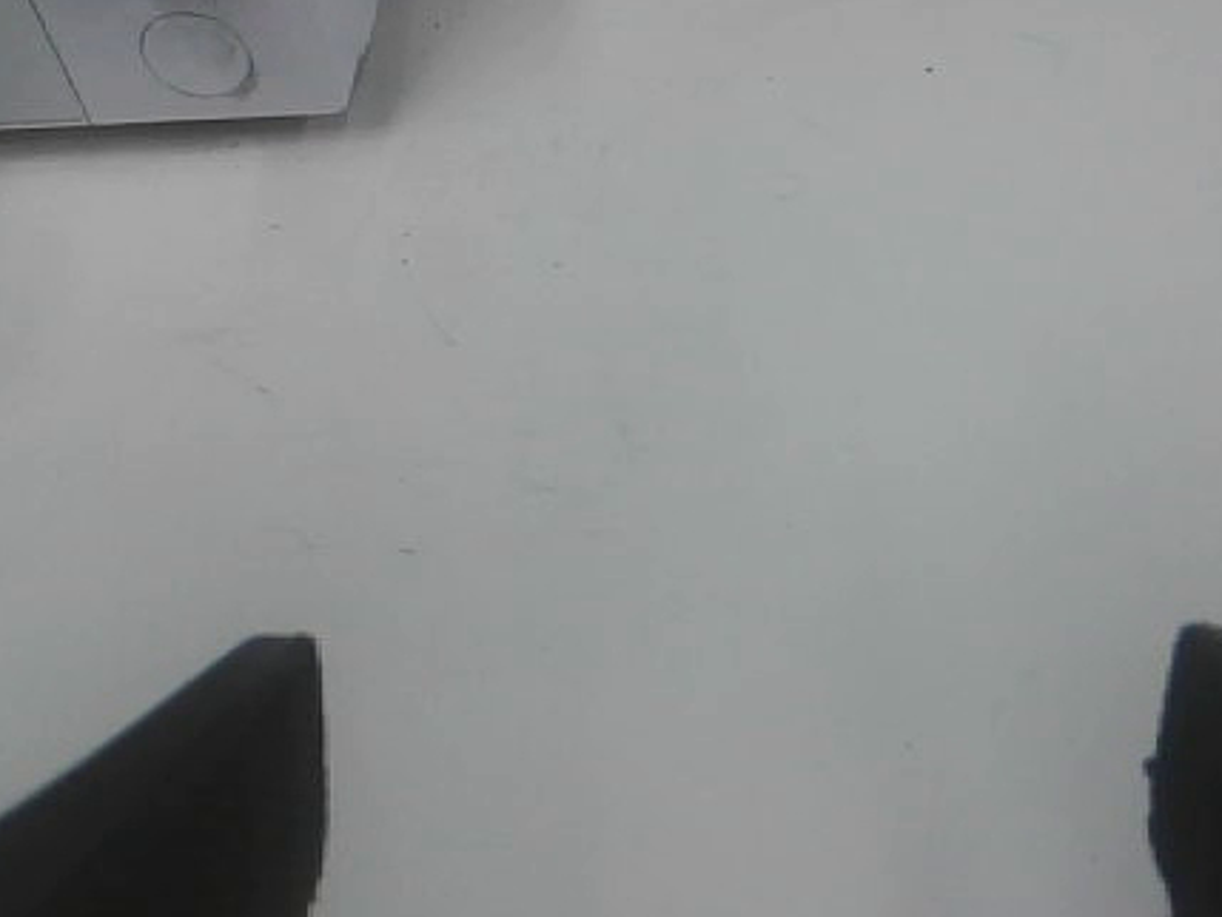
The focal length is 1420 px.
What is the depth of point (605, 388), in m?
0.45
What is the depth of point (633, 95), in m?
0.55
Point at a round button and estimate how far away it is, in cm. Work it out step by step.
Location: (192, 55)
Edges: (143, 54), (249, 54)
Apparent span = 249 - 143 = 106 px
Actual span ≈ 3.5 cm
Distance = focal length × actual span / apparent span = 1420 × 3.5 / 106 = 46.9 cm
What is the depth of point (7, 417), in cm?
45.1
